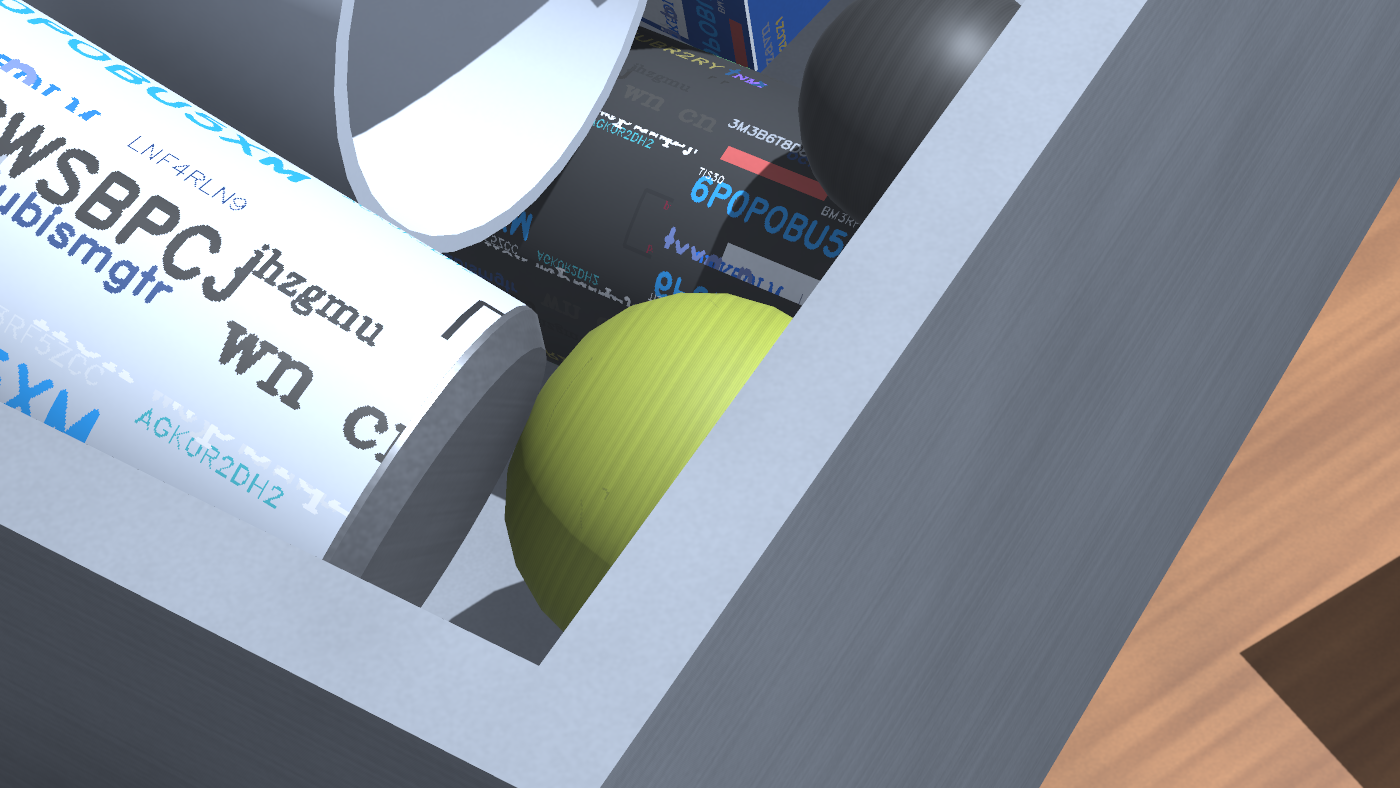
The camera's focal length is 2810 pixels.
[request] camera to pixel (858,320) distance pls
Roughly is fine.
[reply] 31 centimeters
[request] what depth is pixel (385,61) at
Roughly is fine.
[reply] 48 centimeters
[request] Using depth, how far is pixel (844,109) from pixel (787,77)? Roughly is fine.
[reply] 14 centimeters
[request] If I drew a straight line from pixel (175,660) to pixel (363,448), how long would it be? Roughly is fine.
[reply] 8 centimeters
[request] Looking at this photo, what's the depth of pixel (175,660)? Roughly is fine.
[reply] 30 centimeters
